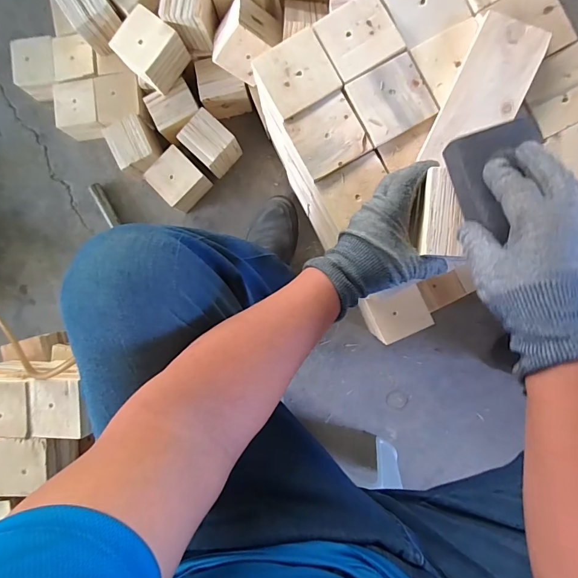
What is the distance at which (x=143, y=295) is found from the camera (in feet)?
1.006

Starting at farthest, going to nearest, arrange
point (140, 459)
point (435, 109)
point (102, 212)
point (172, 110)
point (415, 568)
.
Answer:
point (102, 212)
point (172, 110)
point (435, 109)
point (415, 568)
point (140, 459)

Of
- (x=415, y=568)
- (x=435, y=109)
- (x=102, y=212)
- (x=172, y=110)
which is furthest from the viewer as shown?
(x=102, y=212)

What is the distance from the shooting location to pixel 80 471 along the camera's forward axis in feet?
0.695

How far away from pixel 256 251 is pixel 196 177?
0.245 metres

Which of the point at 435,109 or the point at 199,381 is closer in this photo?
the point at 199,381

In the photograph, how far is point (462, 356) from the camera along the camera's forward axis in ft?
2.571

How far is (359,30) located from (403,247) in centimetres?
30.8

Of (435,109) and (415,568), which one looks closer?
(415,568)

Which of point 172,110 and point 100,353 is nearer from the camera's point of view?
point 100,353

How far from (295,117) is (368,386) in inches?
21.89

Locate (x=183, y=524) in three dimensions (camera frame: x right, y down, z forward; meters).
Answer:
(-0.066, 0.145, 0.226)

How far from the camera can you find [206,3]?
0.639 m

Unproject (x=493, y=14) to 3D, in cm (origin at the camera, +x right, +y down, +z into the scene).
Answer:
(25.0, -33.6, 46.0)

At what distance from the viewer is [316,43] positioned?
48.9 cm

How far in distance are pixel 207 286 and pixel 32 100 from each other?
857 millimetres

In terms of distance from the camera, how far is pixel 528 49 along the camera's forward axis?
461 millimetres

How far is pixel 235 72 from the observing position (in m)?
0.674

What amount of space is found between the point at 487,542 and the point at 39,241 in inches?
38.42

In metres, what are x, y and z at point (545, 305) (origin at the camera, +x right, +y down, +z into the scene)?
(0.187, 0.012, 0.278)

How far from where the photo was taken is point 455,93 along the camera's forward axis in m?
0.471

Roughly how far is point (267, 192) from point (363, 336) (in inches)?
14.70

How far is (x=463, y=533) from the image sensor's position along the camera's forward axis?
388 mm
